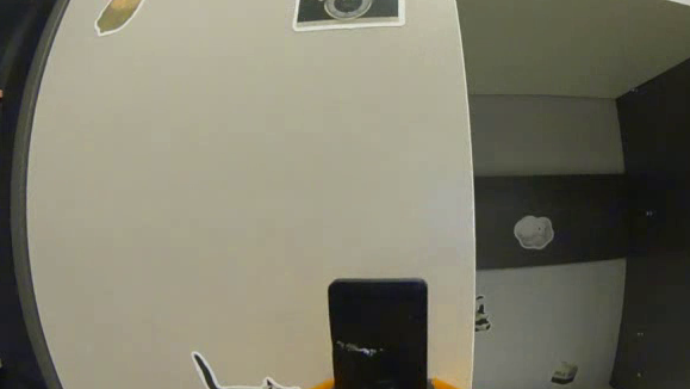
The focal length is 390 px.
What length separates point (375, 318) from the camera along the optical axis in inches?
4.33

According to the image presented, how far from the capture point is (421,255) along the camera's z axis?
0.458ft

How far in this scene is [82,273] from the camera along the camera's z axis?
0.560 ft

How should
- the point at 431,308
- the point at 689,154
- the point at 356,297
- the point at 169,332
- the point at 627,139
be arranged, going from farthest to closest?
the point at 627,139 > the point at 689,154 > the point at 169,332 > the point at 431,308 > the point at 356,297

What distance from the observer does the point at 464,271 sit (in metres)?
0.136

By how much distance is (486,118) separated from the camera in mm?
437

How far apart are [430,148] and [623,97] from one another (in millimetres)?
407

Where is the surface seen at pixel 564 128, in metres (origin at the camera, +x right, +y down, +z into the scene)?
(0.272, -0.097, 0.414)

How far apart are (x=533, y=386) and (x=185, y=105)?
53.3 cm

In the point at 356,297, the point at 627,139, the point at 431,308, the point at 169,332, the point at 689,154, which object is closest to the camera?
the point at 356,297

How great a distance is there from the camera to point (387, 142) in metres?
0.144

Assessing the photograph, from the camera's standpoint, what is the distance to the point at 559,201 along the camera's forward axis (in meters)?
0.413

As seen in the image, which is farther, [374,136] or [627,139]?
[627,139]

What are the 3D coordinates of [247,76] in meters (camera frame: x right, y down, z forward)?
(-0.044, -0.059, 0.158)

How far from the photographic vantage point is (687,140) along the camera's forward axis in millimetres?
253

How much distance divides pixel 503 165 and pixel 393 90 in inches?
13.13

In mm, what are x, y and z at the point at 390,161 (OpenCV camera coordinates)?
(17, -14, 144)

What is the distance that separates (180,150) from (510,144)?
38.7 centimetres

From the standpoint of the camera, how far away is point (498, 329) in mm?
425

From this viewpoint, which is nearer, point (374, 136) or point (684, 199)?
point (374, 136)

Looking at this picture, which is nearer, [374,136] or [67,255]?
[374,136]

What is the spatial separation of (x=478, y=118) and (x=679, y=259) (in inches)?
11.87

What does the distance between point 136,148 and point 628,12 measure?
0.332m
